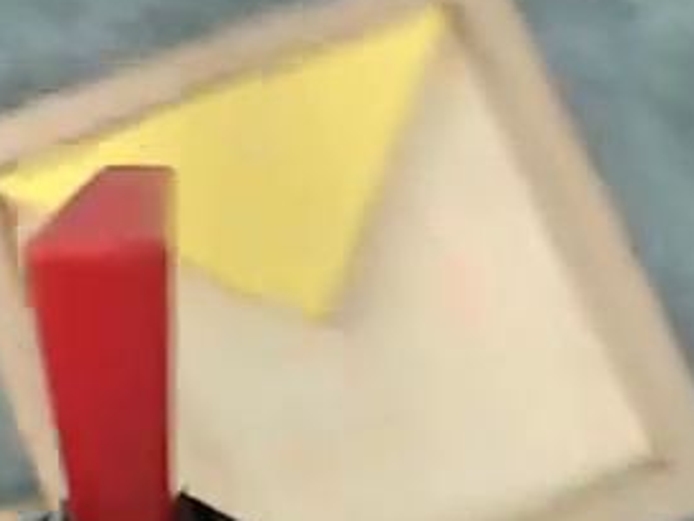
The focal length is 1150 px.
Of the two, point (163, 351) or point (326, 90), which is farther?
point (326, 90)

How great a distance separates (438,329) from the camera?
0.21m

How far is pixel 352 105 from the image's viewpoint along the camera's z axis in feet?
0.70

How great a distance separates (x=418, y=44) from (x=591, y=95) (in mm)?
35

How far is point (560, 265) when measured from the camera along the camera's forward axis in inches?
8.60

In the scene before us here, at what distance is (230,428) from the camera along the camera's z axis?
0.682ft

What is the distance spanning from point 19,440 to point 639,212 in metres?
0.12

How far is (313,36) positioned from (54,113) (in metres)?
0.05

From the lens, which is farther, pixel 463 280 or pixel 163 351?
pixel 463 280

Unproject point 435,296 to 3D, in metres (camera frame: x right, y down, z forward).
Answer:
(0.016, 0.007, 0.216)

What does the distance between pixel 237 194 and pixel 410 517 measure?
0.07m

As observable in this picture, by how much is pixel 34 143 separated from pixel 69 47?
22 mm

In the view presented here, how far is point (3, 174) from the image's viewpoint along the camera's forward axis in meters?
0.21

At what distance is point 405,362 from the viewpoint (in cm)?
21.4

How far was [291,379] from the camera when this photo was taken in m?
0.21

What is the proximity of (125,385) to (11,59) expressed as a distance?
0.440 ft

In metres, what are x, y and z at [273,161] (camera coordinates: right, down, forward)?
(-0.013, -0.018, 0.212)

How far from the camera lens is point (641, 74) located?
23.0 cm

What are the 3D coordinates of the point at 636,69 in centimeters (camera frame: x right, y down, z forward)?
(5.3, -3.5, 23.0)

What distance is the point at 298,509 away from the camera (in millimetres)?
207
